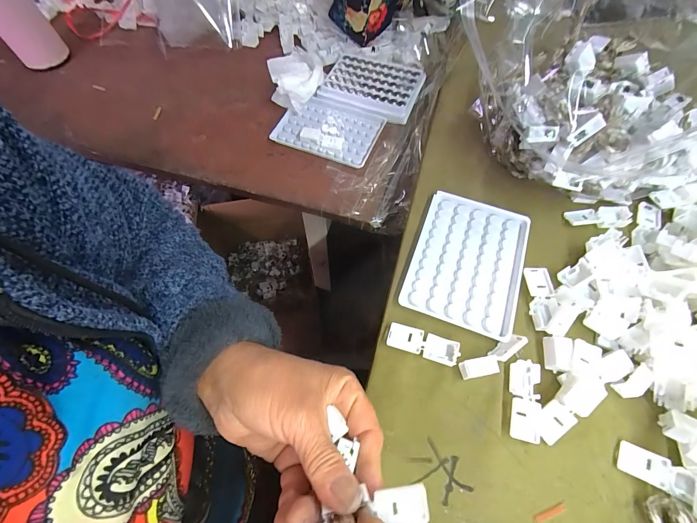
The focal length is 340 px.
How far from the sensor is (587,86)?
286 mm

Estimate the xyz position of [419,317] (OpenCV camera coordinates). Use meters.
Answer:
(0.059, 0.047, 0.279)

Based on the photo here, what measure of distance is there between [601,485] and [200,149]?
509mm

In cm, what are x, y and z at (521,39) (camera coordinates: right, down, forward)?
(14.4, -18.4, 27.9)

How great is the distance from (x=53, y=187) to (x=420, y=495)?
0.283 metres

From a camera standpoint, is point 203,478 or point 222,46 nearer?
point 203,478

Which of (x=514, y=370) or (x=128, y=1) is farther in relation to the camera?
(x=128, y=1)

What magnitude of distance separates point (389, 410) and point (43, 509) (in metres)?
0.203

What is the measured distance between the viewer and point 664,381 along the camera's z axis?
9.73 inches

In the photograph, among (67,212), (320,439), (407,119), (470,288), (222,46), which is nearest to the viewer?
(320,439)

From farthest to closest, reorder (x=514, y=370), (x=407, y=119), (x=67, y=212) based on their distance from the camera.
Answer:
(x=407, y=119) > (x=514, y=370) > (x=67, y=212)

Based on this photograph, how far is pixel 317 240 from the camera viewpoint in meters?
0.585

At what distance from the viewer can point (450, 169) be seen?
14.31 inches

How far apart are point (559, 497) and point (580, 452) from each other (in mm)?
34

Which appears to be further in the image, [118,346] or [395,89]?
[395,89]

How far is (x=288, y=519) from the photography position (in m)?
0.172

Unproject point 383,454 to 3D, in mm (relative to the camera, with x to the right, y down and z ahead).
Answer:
(25, 139, 242)

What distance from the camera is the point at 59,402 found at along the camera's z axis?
18.2cm

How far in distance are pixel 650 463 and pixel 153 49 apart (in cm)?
72.6

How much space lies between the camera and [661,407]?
248 millimetres

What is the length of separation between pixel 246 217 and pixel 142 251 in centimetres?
67.1

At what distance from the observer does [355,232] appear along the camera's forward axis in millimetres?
519

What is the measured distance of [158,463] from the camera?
0.746 ft
